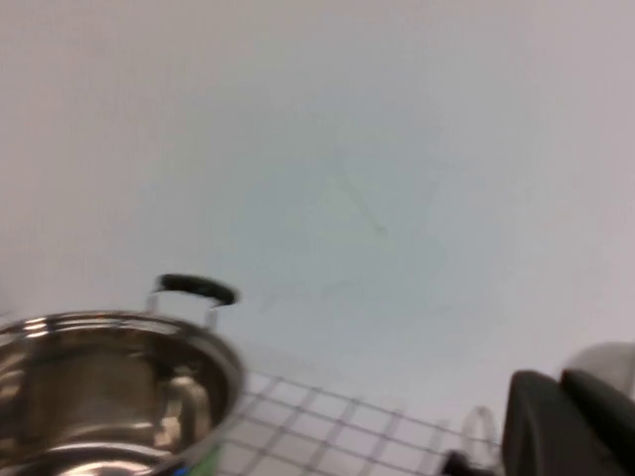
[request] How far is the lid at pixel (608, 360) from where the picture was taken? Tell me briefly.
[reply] 21 inches.
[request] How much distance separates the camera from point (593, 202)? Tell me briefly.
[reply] I'd estimate 19 inches.
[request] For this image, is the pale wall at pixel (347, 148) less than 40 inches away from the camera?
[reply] yes
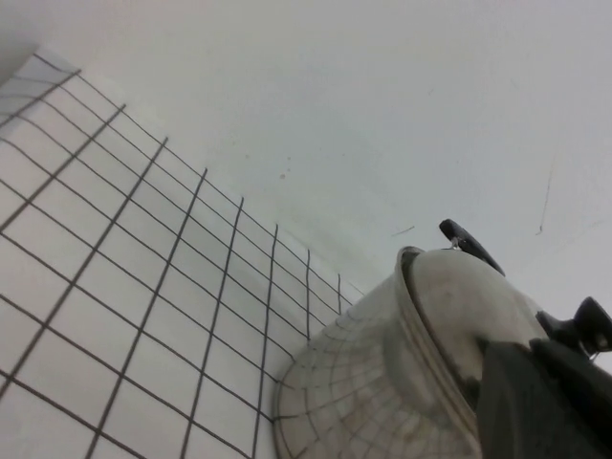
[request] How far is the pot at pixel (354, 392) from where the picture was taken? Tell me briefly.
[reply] 13 inches.
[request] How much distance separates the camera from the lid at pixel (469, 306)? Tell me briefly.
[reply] I'd estimate 13 inches.
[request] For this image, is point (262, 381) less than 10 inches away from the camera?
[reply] no
